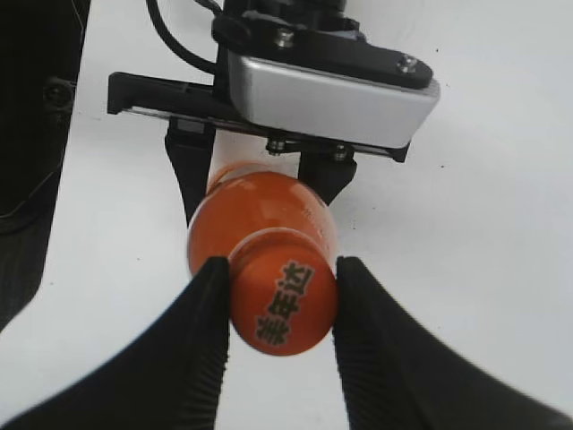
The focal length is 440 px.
Q1. Compute the norm of the vector from the orange cap at (284, 304) to the surface at (141, 266).
A1. ~24.8 cm

Q2. From where this photo was taken, how far away is the surface at (289, 331)?
A2. Estimated at 11.2 cm.

Q3. Need depth of the orange cap at (284, 304) from the camera.
A3. 11.0 cm or so.

Q4. What distance separates the surface at (377, 100) from the camera?
A4. It's 15.5 cm away.

Q5. Is the surface at (543, 391) nearer to the camera than the surface at (365, 309), or the other way round?
A5. The nearer one is the surface at (365, 309).

Q6. What's the distance from my viewpoint to the surface at (124, 322)?
A6. The camera is 33.7 cm from the surface at (124, 322).

